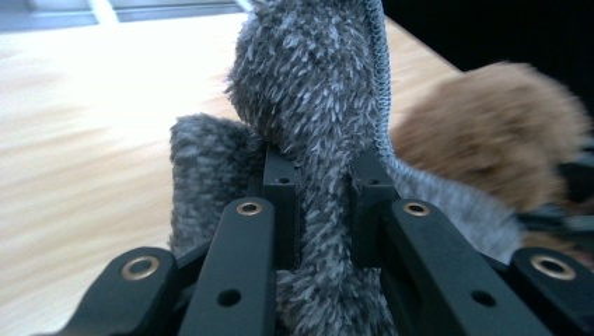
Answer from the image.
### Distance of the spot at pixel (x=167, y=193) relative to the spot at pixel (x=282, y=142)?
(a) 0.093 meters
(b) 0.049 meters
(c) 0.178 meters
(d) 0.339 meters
(c)

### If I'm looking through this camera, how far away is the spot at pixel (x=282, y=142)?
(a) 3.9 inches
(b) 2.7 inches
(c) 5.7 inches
(a)

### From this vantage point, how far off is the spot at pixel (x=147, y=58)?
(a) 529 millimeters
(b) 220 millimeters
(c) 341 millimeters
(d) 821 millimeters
(c)

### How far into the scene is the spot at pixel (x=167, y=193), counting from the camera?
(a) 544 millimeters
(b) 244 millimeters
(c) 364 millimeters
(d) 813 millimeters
(b)

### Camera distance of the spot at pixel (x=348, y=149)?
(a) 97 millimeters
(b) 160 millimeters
(a)

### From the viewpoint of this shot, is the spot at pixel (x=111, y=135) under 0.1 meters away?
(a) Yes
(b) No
(b)

